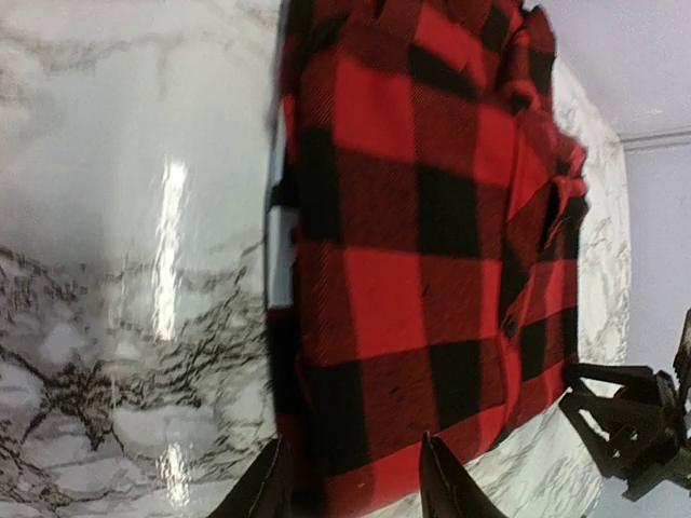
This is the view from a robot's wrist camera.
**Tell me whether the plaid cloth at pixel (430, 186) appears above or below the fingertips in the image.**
above

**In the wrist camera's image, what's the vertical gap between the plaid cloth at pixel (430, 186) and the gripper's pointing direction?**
up: 5.5 centimeters

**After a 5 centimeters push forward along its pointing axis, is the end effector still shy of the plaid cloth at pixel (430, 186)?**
yes

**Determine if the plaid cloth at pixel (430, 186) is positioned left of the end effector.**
no

